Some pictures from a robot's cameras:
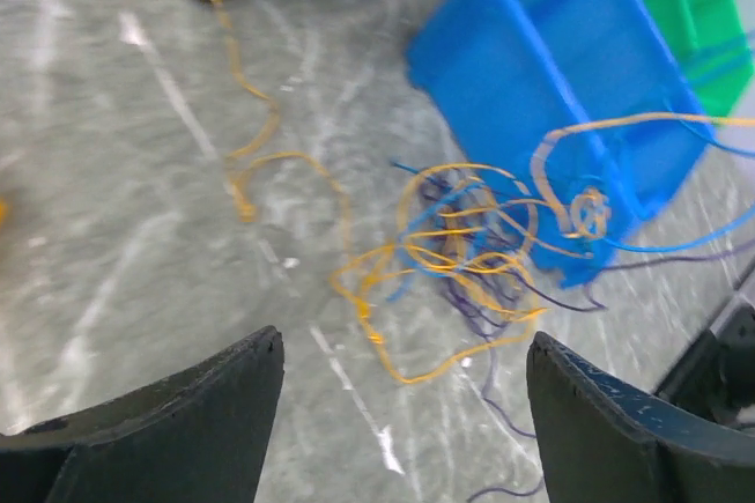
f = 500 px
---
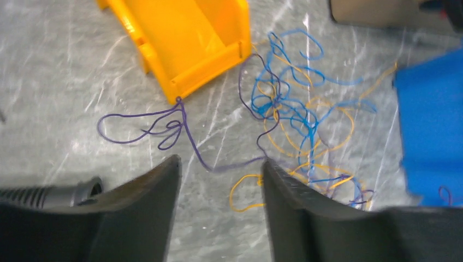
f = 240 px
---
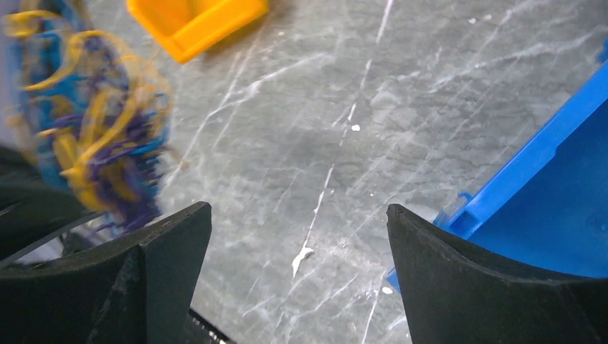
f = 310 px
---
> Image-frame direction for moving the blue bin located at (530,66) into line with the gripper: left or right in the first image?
Left
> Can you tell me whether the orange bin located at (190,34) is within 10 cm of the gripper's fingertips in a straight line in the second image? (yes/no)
No
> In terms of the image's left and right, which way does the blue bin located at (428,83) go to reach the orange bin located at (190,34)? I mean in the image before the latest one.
Left
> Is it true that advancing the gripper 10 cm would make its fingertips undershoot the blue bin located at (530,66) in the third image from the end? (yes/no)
Yes
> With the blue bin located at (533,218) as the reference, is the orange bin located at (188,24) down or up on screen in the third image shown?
Up
